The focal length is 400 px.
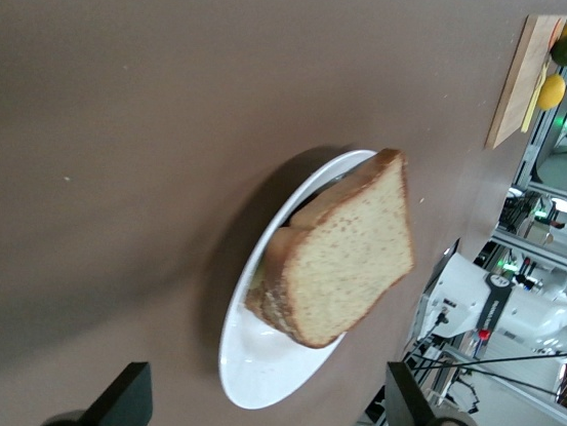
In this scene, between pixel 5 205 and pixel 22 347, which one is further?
pixel 22 347

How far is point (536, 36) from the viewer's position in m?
0.711

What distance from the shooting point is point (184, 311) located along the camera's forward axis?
24.4 centimetres

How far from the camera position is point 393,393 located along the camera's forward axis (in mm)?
132

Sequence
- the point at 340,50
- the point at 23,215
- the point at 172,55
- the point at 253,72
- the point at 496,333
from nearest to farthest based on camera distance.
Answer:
the point at 23,215 < the point at 172,55 < the point at 253,72 < the point at 340,50 < the point at 496,333

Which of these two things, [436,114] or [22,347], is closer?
[22,347]

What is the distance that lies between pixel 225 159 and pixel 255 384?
180mm

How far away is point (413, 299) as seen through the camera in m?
0.774

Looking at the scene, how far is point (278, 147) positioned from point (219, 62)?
2.93 inches

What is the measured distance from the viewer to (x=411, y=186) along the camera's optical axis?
501 millimetres

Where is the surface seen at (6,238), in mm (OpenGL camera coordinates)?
(-104, -10, -151)

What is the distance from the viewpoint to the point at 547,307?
2.540 ft

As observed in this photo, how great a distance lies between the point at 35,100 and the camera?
143 mm

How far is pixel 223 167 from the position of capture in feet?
0.746

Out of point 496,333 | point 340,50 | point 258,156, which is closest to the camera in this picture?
point 258,156

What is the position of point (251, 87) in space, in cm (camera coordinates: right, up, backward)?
(-1.8, 7.0, -22.3)

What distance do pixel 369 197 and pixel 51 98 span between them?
198mm

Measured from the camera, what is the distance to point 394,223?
30.6 cm

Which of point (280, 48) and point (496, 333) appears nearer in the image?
point (280, 48)

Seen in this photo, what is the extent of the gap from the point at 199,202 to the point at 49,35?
0.106 metres

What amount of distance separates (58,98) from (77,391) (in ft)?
0.478

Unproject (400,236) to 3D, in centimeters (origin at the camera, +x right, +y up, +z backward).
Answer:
(9.4, -1.9, -31.6)

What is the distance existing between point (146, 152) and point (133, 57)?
0.135 feet
